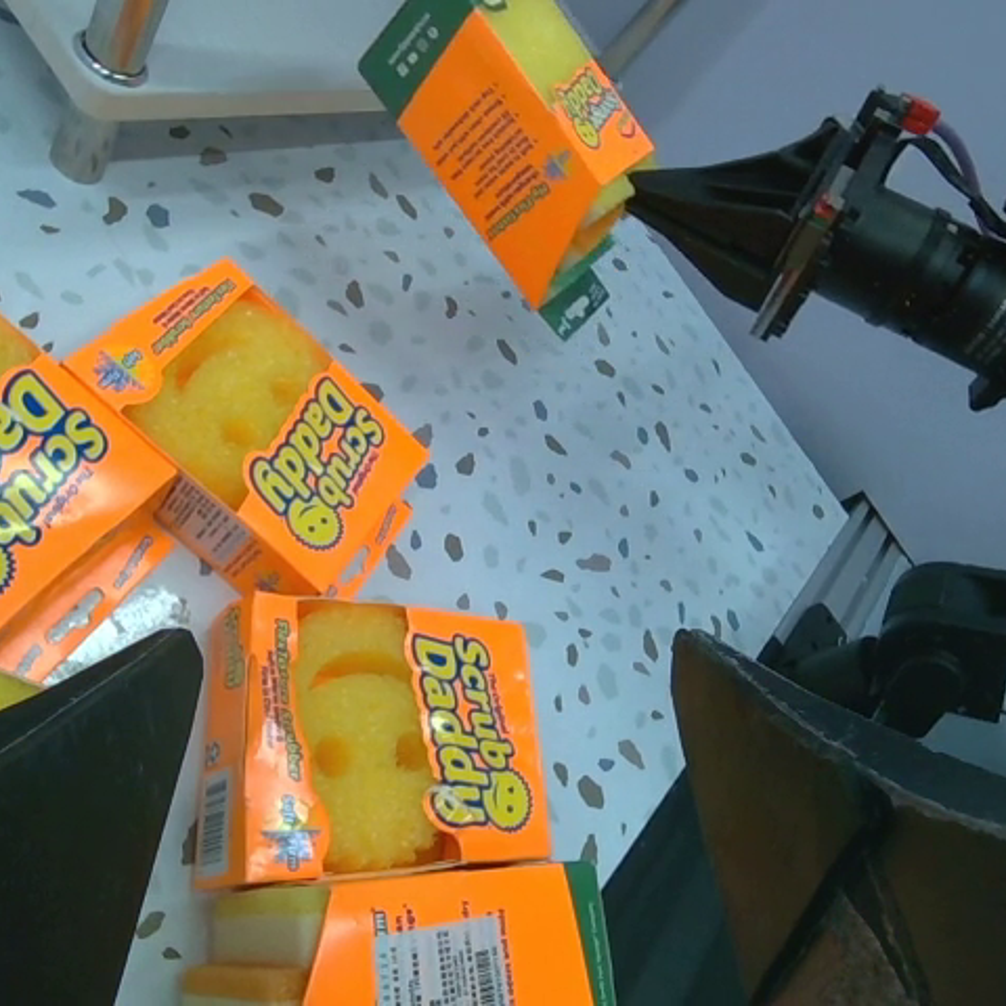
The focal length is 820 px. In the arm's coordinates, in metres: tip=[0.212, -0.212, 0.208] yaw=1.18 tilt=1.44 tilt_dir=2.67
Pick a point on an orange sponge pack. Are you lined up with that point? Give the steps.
Orange sponge pack: pixel (372, 745)
Going straight down, the gripper lands at: (129, 831)
Gap right in the image ≈ 0.073 m
Gap up in the image ≈ 0.035 m
Image right, in the arm's axes = (cos(yaw), sin(yaw)) = (cos(1.18), sin(1.18)) = (0.381, 0.925)
Image up, in the arm's axes = (-sin(yaw), cos(yaw)) = (-0.925, 0.381)
Move = gap right × image right + gap up × image up = 0.073 × (0.381, 0.925) + 0.035 × (-0.925, 0.381) = (-0.005, 0.081) m
Goal = tip + move = (0.212, -0.212) + (-0.005, 0.081) = (0.207, -0.131) m
Distance to move = √((-0.005)² + 0.081²) = 0.081 m
Lined up (within 0.02 m)? 0.081 ≥ 0.02, so no
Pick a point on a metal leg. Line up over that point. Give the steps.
Metal leg: pixel (116, 40)
Going straight down, the gripper lands at: (129, 831)
Gap right in the image ≈ -0.094 m
Gap up in the image ≈ 0.288 m
Image right, in the arm's axes = (cos(yaw), sin(yaw)) = (cos(1.18), sin(1.18)) = (0.381, 0.925)
Image up, in the arm's axes = (-sin(yaw), cos(yaw)) = (-0.925, 0.381)
Move = gap right × image right + gap up × image up = -0.094 × (0.381, 0.925) + 0.288 × (-0.925, 0.381) = (-0.302, 0.023) m
Goal = tip + move = (0.212, -0.212) + (-0.302, 0.023) = (-0.090, -0.189) m
Distance to move = √((-0.302)² + 0.023²) = 0.303 m
Lined up to begin with (within 0.02 m)? 0.303 ≥ 0.02, so no
